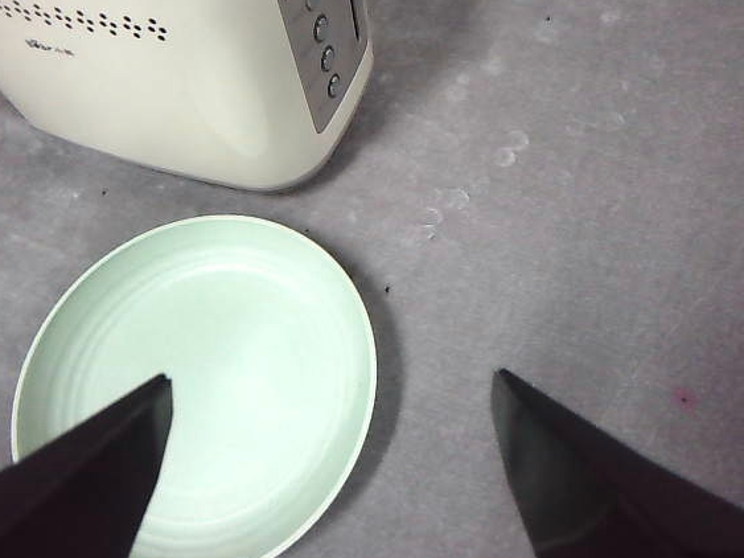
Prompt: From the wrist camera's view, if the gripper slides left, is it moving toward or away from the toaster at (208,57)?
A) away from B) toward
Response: B

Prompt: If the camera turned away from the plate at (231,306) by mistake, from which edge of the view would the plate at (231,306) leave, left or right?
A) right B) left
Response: B

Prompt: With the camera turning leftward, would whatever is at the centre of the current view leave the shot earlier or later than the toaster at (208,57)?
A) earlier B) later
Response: A

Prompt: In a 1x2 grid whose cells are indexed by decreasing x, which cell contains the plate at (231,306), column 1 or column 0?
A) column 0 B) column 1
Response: B

